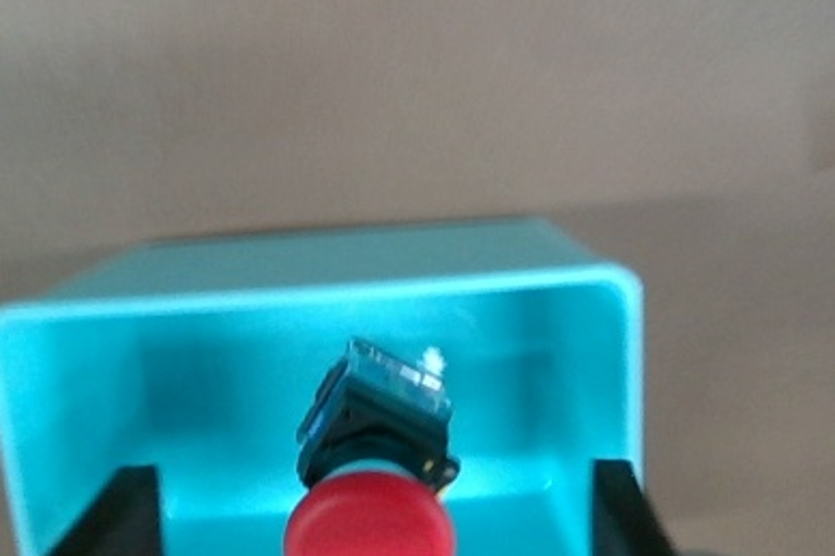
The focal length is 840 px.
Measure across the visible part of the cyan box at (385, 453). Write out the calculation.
Actual size ≈ 14.3 cm
Edges: (3, 463), (641, 447)
Size in pixels = √((641 − 3)² + (463 − 447)²) = 638 px
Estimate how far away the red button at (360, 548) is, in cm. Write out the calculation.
Actual size ≈ 3.7 cm
Edges: (284, 548), (453, 548)
Size in pixels = 453 − 284 = 169 px
Depth = focal length × actual size ÷ size in pixels = 840 × 3.7 ÷ 169 = 18.4 cm
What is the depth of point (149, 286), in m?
0.19
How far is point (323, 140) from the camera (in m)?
0.24
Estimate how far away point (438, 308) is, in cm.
25.3
